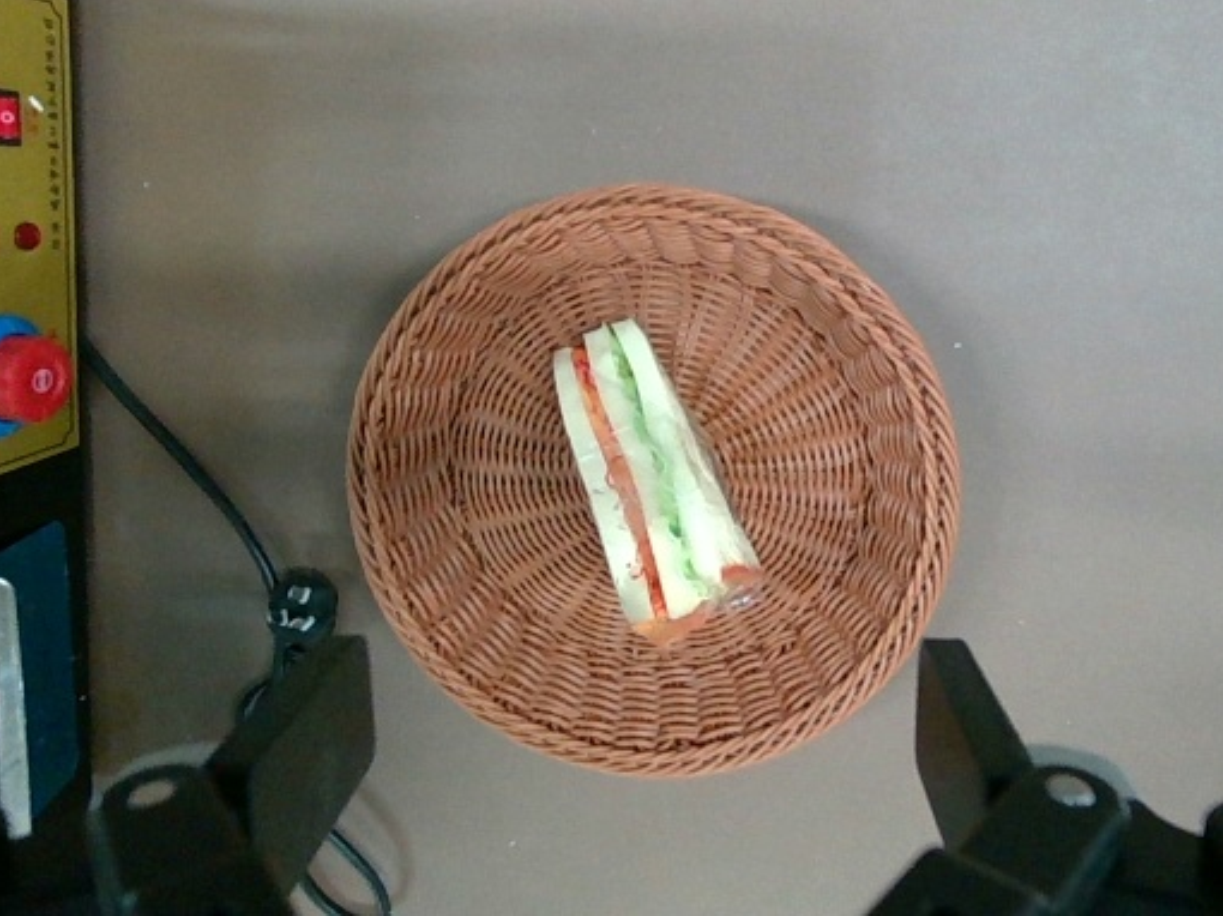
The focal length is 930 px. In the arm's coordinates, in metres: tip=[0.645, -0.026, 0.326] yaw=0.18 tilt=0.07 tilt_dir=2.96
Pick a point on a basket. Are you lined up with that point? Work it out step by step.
Basket: pixel (806, 377)
Where the gripper would land: (734, 371)
Gap right in the picture ≈ 0.036 m
Gap up in the picture ≈ -0.003 m
Picture right, in the arm's axes = (cos(yaw), sin(yaw)) = (cos(0.18), sin(0.18)) = (0.984, 0.179)
Picture up, in the arm's axes = (-sin(yaw), cos(yaw)) = (-0.179, 0.984)
Move = gap right × picture right + gap up × picture up = 0.036 × (0.984, 0.179) + (-0.003) × (-0.179, 0.984) = (0.036, 0.003) m
New position = tip + move = (0.645, -0.026) + (0.036, 0.003) = (0.681, -0.023) m
Length of the move = √(0.036² + 0.003²) = 0.036 m
Lined up (within 0.02 m)? 0.036 ≥ 0.02, so no
